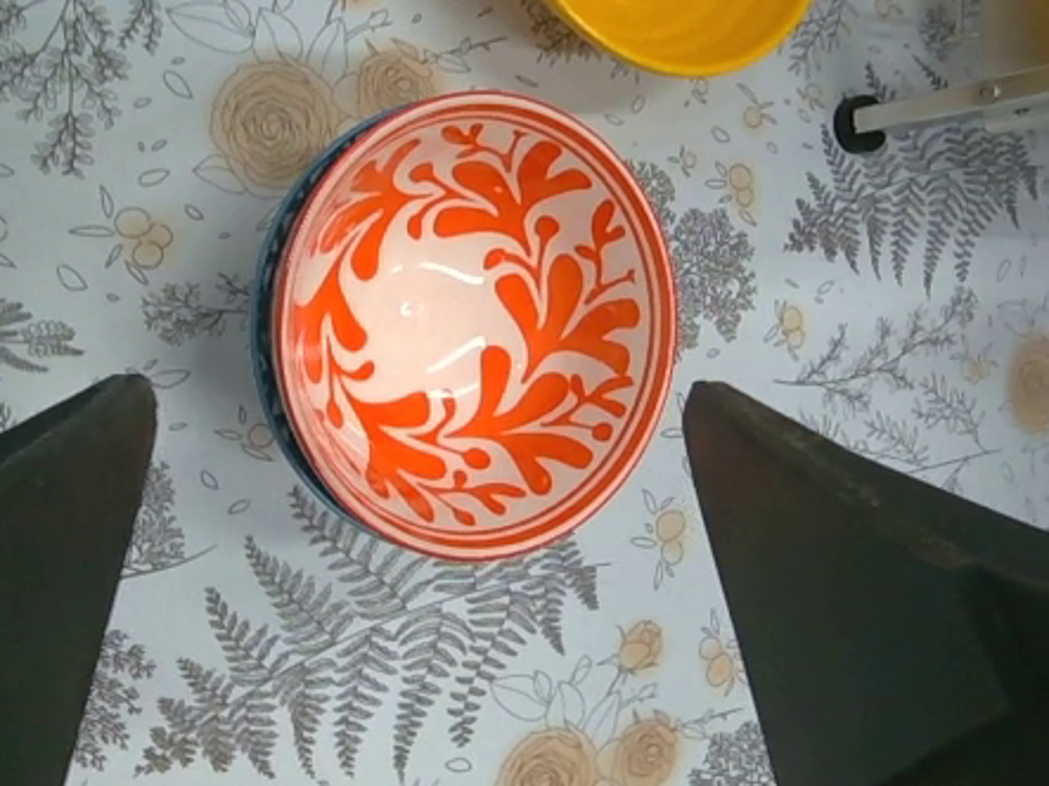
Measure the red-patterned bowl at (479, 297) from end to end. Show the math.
Physical size ≈ 11.4 cm
Endpoints: (475, 93), (475, 559)
Apparent size = 559 − 93 = 466 px
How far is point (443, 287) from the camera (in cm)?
27.1
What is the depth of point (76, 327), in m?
0.255
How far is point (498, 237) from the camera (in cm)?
27.2
